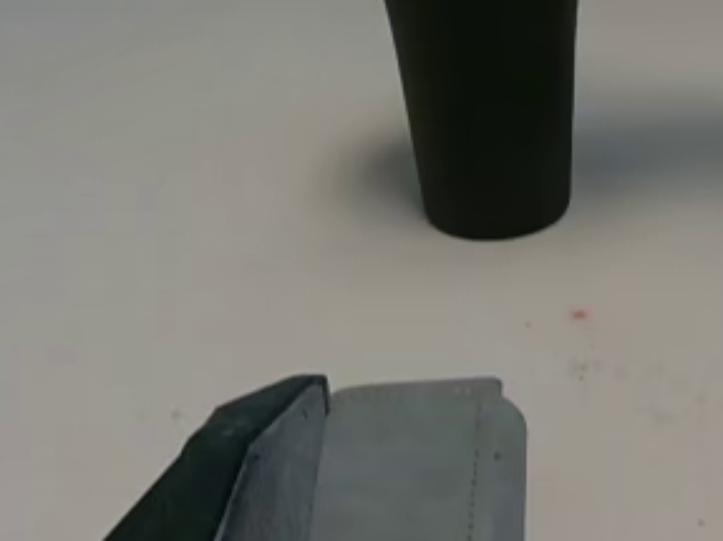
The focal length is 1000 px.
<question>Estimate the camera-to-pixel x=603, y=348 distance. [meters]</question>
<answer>It's roughly 0.310 metres from the lens.</answer>
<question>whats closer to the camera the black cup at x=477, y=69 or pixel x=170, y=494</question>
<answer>Pixel x=170, y=494 is closest.</answer>
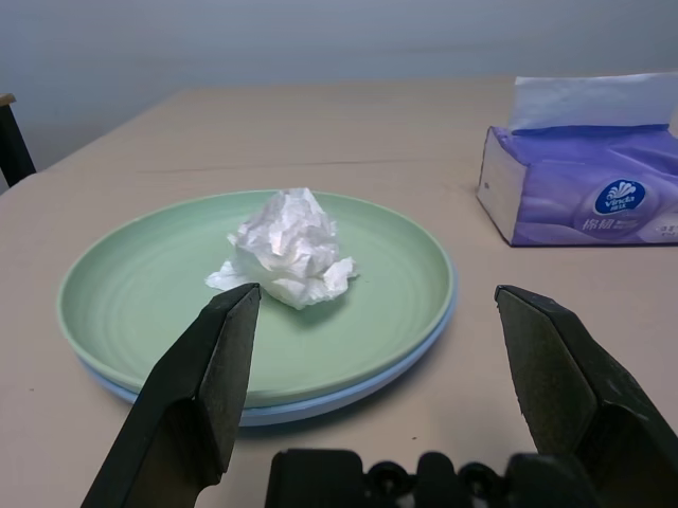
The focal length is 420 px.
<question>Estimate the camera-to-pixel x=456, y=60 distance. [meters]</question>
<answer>It's roughly 1.354 metres from the lens.</answer>
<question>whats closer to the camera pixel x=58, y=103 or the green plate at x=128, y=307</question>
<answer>The green plate at x=128, y=307 is closest.</answer>
